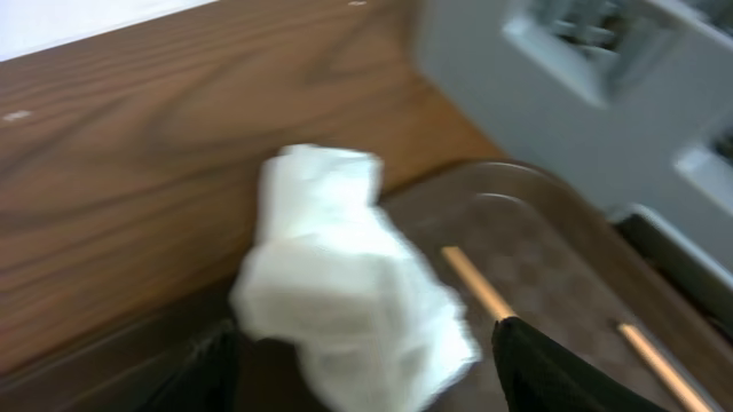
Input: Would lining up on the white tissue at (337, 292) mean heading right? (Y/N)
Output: N.
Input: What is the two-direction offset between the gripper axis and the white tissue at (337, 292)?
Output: Left by 0.5 in; down by 1.0 in.
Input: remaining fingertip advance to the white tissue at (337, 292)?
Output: 1.9 in.
